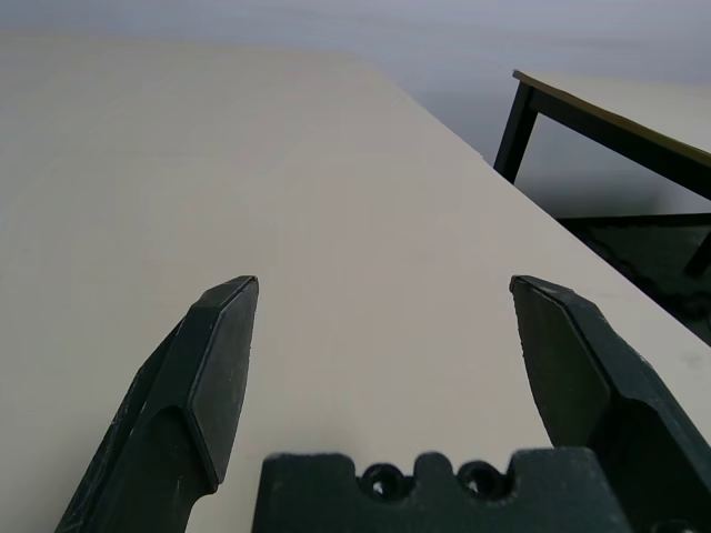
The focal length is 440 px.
Q: distance between the point at (450, 99) and the point at (230, 337)? Give it in inches.
Looks like 67.1 inches.
Is the point at (450, 99) further back in the scene than the point at (544, 318)? Yes or no?
Yes.
I'd like to know which is nearer the camera: the point at (348, 339) or the point at (89, 250).
That's the point at (348, 339).
The point at (220, 213) and the point at (230, 337): which one is nearer to the camera?
Looks like the point at (230, 337).
